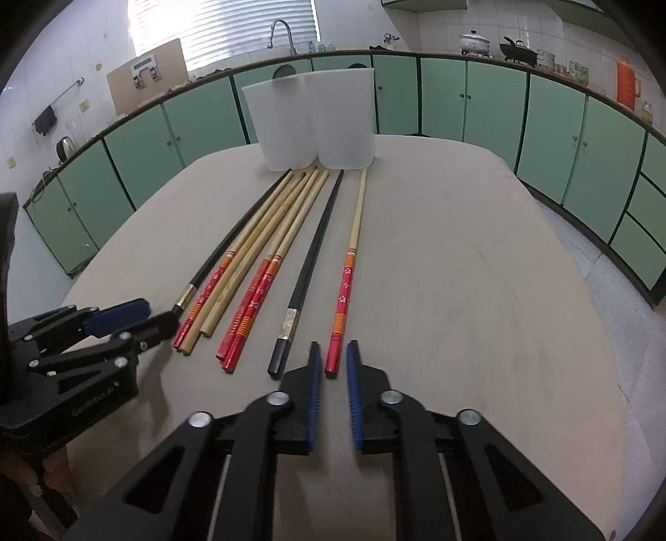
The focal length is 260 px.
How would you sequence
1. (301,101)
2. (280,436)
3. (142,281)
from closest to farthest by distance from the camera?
(280,436)
(142,281)
(301,101)

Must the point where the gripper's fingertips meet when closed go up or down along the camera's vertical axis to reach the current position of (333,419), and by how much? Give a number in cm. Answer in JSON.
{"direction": "down", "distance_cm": 2.3}

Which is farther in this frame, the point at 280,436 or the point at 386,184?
the point at 386,184

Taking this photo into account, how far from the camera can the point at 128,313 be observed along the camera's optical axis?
13.9 centimetres

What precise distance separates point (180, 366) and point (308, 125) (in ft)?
0.877

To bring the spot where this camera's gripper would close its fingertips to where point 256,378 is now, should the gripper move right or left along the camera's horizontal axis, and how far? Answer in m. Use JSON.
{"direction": "left", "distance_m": 0.040}

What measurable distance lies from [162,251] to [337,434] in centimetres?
23.1

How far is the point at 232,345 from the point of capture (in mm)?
130

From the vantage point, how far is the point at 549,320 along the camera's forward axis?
0.114 metres

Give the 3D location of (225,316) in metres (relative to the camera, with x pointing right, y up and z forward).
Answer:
(-0.067, -0.021, 0.149)

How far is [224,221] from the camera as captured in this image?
230mm

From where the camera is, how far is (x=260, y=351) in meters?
0.130

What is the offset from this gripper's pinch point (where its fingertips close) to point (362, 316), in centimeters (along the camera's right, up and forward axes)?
(1.5, 1.9, 0.9)

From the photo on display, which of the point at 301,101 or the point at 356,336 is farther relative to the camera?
the point at 301,101

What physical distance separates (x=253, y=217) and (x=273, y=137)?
0.385 ft

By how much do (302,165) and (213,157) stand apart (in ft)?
0.823

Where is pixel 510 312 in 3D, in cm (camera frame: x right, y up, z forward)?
(10.4, -1.7, 12.3)

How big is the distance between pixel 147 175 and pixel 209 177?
1.349 m

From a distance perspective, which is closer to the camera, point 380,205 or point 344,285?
point 344,285

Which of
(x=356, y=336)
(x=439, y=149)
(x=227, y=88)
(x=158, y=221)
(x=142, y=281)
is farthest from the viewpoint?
(x=227, y=88)

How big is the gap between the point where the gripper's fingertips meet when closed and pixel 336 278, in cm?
5.1

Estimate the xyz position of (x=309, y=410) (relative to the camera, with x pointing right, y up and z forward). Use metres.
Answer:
(-0.008, -0.040, 0.074)

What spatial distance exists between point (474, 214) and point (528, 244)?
55 mm

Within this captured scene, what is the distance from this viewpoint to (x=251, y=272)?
0.174m

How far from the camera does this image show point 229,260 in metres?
0.183

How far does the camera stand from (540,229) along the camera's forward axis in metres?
0.170

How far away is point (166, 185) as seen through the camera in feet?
1.210
